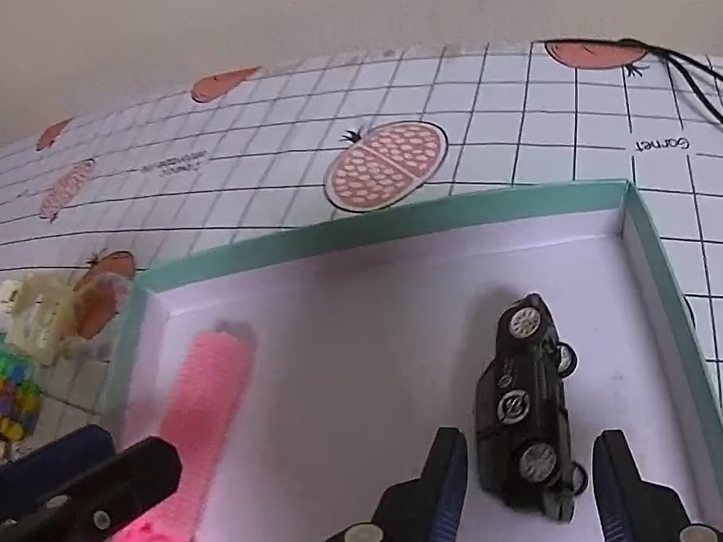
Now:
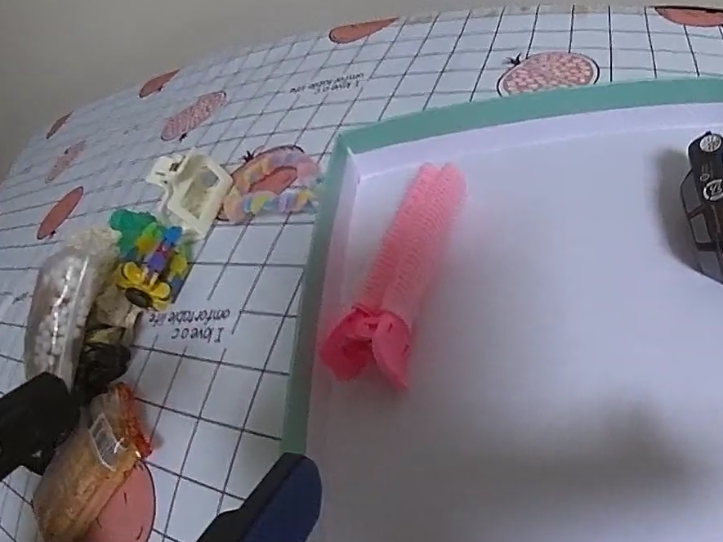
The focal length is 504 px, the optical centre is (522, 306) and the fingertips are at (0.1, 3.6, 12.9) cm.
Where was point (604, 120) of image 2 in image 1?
[430, 245]
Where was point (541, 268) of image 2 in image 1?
[314, 477]
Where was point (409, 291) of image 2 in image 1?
[180, 504]
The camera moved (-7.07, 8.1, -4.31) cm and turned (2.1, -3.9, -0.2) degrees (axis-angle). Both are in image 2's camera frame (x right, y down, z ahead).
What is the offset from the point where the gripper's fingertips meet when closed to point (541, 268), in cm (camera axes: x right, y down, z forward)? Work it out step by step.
Same point in image 1: (314, 477)
Lens distortion: large, but it mostly cancels out here
Corrected for the turn = (314, 477) rotated by (-2.1, 3.9, 0.2) degrees = (350, 493)
Shift in y = 493 − 268 = 225 px
Pixels from centre = 493 − 306 = 187 px
Depth = (focal length × move down − pixels from centre × move ahead) ÷ shift = (504 × 8.1 − 187 × (-4.31)) ÷ 225 = (4082.4 − (-805.97)) ÷ 225 = 4888.37 ÷ 225 = 21.7 cm
Right of the camera = (x − centre x) × depth ÷ focal length = (541 − 522) × 21.7 ÷ 504 = 0.8 cm
Down from the camera = (y − centre y) × depth ÷ focal length = (268 − 306) × 21.7 ÷ 504 = -1.6 cm
From the fingertips = (right, down, depth) − fingertips = (0.8, -1.6, 21.7) − (0.1, 3.6, 12.9) = (0.7, -5.2, 8.8) cm
Between the fingers? no
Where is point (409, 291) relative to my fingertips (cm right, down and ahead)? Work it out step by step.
Same point in image 1: (180, 504)
Lens distortion: too large to triangulate
Depth by eye ≈ 19.4 cm
Right of the camera = (x − centre x) × depth ÷ focal length = (409 − 522) × 19.4 ÷ 504 = -4.3 cm
Down from the camera = (y − centre y) × depth ÷ focal length = (291 − 306) × 19.4 ÷ 504 = -0.6 cm
From the fingertips = (right, down, depth) − fingertips = (-4.3, -0.6, 19.4) − (0.1, 3.6, 12.9) = (-4.4, -4.2, 6.5) cm
Between the fingers? no
